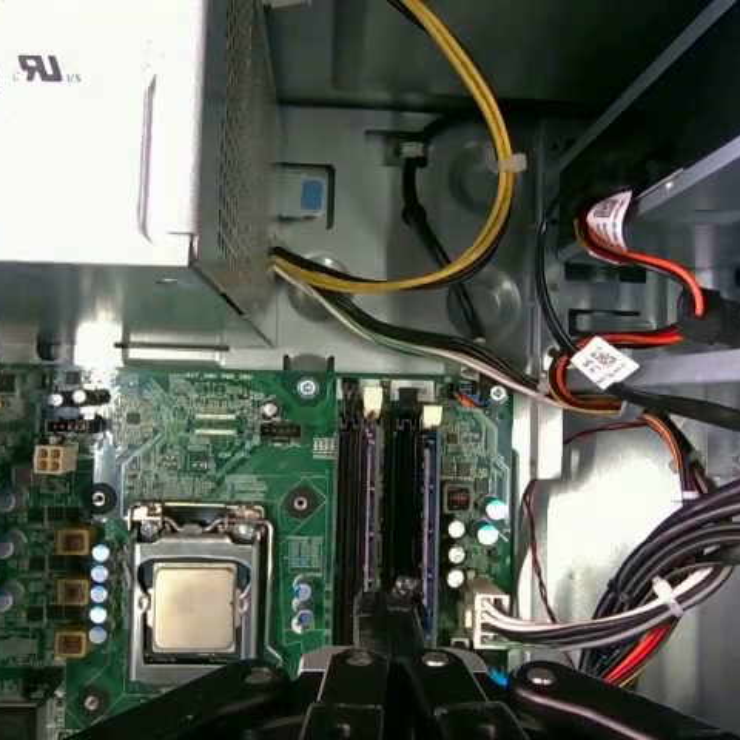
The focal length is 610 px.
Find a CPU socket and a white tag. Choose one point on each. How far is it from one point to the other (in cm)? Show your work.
CPU socket: pixel (201, 594), depth ~ 22.2 cm
White tag: pixel (598, 361), depth ~ 16.4 cm
Gap across the image ~ 14.7 cm
Depth gap = 22.2 - 16.4 = 5.8 cm
Distance = sqrt(gap across the image**2 + depth gap**2) = sqrt(14.7**2 + 5.8**2) = 15.8 cm
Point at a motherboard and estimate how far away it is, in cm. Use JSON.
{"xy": [97, 535], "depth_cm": 22.5}
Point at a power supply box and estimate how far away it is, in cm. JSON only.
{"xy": [67, 154], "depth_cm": 9.0}
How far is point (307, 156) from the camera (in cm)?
24.5
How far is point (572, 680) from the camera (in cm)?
10.0
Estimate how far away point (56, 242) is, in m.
0.090
